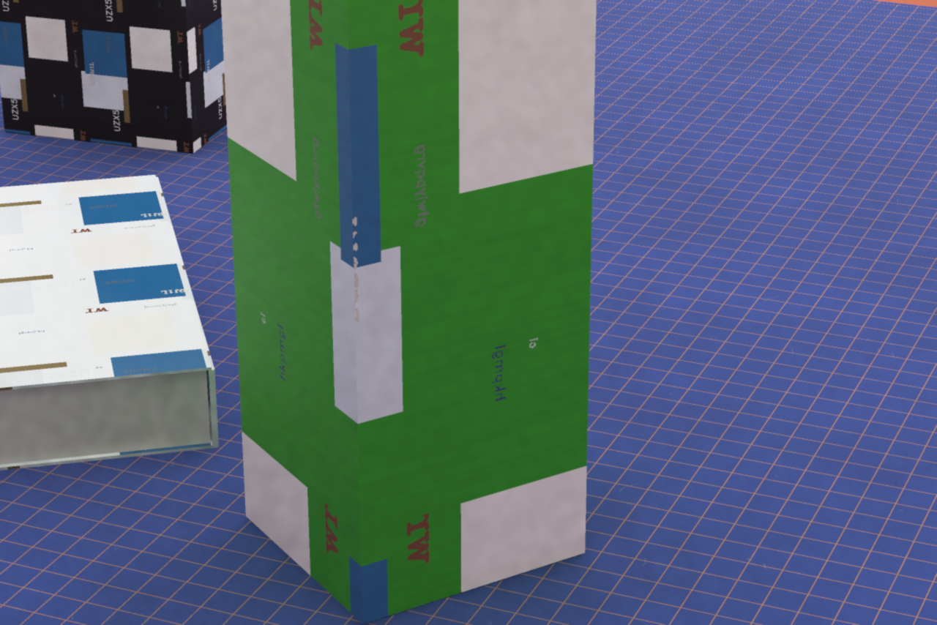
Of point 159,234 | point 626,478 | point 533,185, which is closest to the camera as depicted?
point 533,185

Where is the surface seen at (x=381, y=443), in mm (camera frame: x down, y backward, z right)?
(36, -627, -24)

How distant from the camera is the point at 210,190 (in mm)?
964

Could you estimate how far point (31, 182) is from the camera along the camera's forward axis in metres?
0.973

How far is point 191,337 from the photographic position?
757mm

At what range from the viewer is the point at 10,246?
83.0 cm

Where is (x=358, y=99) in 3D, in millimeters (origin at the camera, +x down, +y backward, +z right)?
(-54, -585, -28)

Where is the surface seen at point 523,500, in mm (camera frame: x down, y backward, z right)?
(55, -663, 16)

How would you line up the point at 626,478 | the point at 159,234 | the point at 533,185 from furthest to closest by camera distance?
the point at 159,234 > the point at 626,478 > the point at 533,185

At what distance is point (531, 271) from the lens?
634 mm

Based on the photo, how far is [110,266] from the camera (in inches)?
32.02

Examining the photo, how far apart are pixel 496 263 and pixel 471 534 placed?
83 mm

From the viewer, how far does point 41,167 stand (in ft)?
3.247

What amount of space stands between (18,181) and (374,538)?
39.4 cm

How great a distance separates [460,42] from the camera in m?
0.595

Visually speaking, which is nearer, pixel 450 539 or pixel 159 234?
pixel 450 539

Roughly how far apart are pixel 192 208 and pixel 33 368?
0.722 feet

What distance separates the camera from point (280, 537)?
685mm

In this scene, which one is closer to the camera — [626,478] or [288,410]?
[288,410]

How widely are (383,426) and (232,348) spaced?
203 millimetres

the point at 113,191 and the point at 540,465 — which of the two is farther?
the point at 113,191

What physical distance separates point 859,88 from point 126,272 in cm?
42.5

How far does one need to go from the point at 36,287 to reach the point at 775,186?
331mm
